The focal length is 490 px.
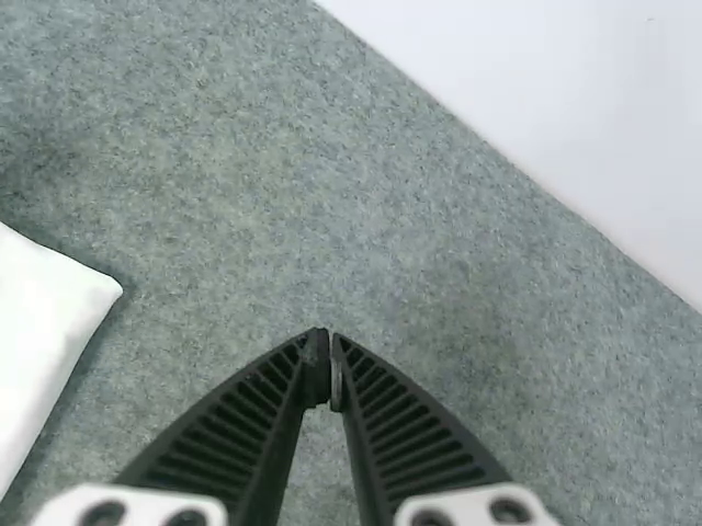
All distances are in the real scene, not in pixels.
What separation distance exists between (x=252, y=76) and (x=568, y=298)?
26.5cm

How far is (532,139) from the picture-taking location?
13.78 inches

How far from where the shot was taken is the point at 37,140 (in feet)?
0.89

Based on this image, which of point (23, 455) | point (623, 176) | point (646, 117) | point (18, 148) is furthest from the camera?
point (623, 176)

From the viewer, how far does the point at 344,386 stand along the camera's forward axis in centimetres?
11.6

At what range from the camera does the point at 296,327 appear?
0.29 m

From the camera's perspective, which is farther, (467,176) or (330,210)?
(467,176)

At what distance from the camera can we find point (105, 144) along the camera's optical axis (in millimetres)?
281

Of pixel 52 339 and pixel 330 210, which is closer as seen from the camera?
pixel 52 339

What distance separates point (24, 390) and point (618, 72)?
36.4 centimetres

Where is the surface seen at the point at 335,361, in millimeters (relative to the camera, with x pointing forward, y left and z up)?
(125, 7, -25)

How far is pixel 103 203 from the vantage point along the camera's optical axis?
0.27m

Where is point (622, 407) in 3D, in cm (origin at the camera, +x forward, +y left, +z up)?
(35.0, -18.3, -10.1)

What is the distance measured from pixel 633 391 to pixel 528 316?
0.321 feet

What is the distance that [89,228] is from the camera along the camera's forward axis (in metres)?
0.27

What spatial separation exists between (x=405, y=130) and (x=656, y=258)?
215 millimetres

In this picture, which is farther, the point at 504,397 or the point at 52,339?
the point at 504,397

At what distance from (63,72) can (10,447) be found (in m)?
0.20

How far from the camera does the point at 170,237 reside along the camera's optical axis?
0.922 ft

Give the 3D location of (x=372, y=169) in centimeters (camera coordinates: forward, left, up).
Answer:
(33.1, -0.7, 6.3)

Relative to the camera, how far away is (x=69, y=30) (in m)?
0.29

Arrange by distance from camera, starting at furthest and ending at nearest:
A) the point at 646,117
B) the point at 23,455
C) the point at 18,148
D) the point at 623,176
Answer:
the point at 623,176 > the point at 646,117 > the point at 18,148 > the point at 23,455

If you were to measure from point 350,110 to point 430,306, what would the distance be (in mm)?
143
